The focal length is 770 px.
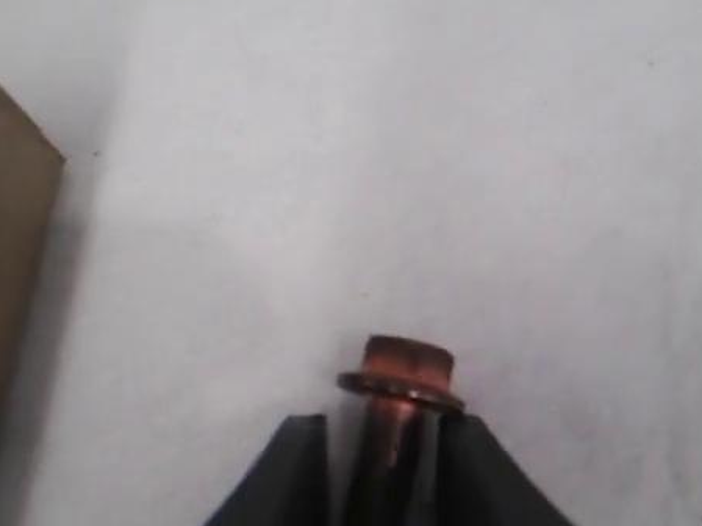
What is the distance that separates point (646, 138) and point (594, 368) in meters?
0.047

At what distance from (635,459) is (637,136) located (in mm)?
61

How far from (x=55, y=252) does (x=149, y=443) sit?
43 millimetres

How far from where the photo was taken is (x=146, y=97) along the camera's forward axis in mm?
163

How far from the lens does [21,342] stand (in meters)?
0.148

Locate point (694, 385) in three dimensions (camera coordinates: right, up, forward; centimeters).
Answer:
(5.9, -2.1, 13.1)

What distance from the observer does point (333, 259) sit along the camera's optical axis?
0.481ft

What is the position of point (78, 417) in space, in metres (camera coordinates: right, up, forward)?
(-0.049, -0.028, 0.142)

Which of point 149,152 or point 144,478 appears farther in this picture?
point 149,152

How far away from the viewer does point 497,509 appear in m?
0.086

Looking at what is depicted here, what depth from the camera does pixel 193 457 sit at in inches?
5.41

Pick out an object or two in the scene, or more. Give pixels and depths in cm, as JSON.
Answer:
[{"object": "copper bolt", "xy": [402, 371], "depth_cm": 11.4}]

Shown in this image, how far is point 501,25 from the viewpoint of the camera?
6.28 inches

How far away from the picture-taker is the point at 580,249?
142 millimetres

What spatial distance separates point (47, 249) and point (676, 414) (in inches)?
4.75

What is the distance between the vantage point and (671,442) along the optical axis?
0.129 meters

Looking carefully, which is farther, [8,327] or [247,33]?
[247,33]
